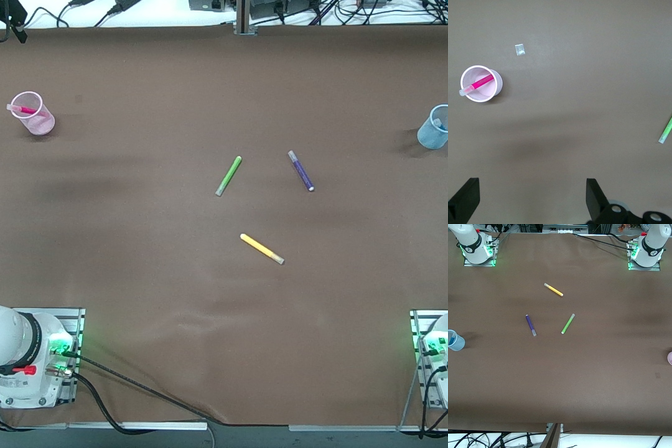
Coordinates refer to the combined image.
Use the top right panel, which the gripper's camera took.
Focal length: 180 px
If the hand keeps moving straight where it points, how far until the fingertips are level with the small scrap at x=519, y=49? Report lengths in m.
That'd be 0.377 m.
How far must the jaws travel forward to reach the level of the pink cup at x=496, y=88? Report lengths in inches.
12.3 in.
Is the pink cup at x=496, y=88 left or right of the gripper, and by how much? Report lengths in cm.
Just about 11.5 cm to the left.
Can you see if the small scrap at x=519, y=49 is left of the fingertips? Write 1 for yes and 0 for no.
1
